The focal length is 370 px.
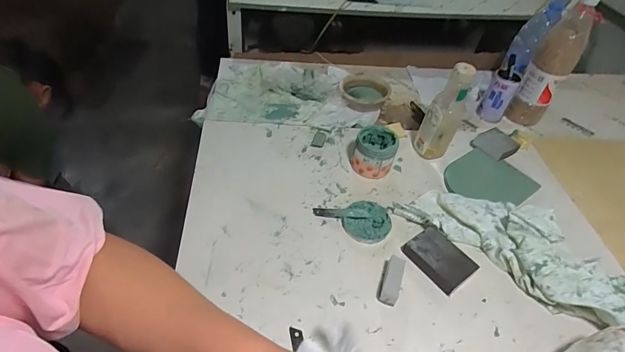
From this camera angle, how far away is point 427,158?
794mm

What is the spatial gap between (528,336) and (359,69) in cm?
72.3

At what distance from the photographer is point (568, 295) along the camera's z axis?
0.555m

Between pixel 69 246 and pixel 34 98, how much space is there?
1220mm

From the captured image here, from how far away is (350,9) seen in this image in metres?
1.278

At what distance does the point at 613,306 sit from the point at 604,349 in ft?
0.386

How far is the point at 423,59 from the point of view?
1135mm

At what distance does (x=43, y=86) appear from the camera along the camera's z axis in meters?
1.181

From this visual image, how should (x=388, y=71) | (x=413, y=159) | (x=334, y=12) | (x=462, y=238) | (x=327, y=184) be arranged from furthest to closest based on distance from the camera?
1. (x=334, y=12)
2. (x=388, y=71)
3. (x=413, y=159)
4. (x=327, y=184)
5. (x=462, y=238)

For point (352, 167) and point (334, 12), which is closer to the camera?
point (352, 167)

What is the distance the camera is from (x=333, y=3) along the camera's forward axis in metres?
1.238

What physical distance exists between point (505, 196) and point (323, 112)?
431mm

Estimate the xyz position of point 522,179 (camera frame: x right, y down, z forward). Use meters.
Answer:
(0.434, 0.008, 0.768)

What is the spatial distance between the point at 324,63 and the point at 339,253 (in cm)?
60.6

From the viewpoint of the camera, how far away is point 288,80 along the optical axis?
0.852 metres

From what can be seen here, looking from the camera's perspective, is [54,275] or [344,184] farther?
[344,184]

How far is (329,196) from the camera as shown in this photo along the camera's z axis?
2.253 ft

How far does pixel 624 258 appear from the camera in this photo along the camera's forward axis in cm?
66.0

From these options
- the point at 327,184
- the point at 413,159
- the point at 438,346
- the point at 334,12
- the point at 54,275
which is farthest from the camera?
the point at 334,12

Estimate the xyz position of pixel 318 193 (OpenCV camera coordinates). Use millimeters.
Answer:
(10, 32, 688)

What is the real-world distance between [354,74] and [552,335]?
0.694 metres

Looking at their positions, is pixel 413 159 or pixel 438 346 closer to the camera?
pixel 438 346

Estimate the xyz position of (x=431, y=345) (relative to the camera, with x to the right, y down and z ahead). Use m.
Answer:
(0.167, 0.237, 0.517)
